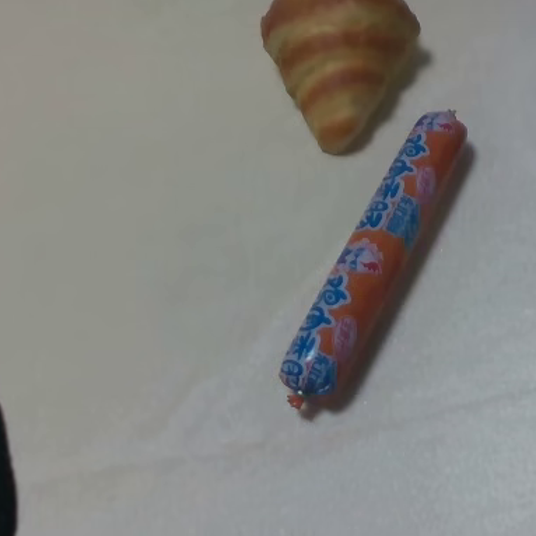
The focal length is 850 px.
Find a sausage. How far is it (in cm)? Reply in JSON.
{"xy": [329, 343], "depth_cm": 36.1}
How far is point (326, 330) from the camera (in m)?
0.364
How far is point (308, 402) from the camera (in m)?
0.377
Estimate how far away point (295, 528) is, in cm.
35.0
